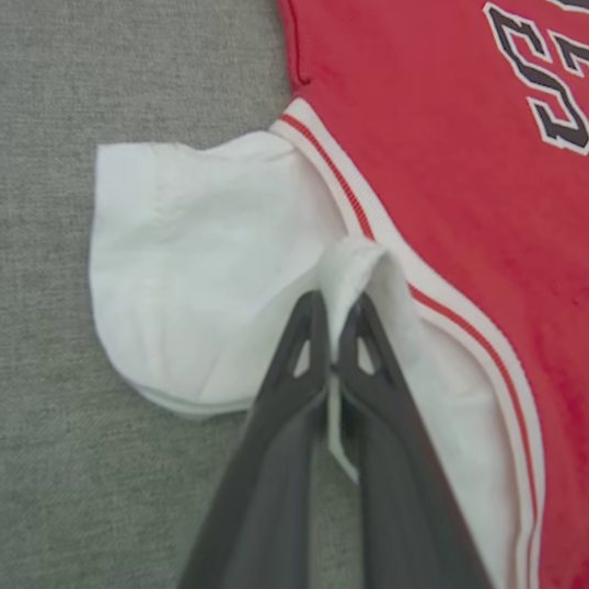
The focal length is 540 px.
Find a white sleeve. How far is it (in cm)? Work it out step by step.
Pixel: (216, 226)
Endpoints: (206, 150), (229, 410)
Apparent size = sqrt((229 - 206)^2 + (410 - 150)^2) = 261 px
Real size ≈ 6.7 cm
Distance = focal length * real size / apparent size = 540 * 6.7 / 261 = 13.9 cm
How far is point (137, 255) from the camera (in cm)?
12.9
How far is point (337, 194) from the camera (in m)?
0.149
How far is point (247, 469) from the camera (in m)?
0.066
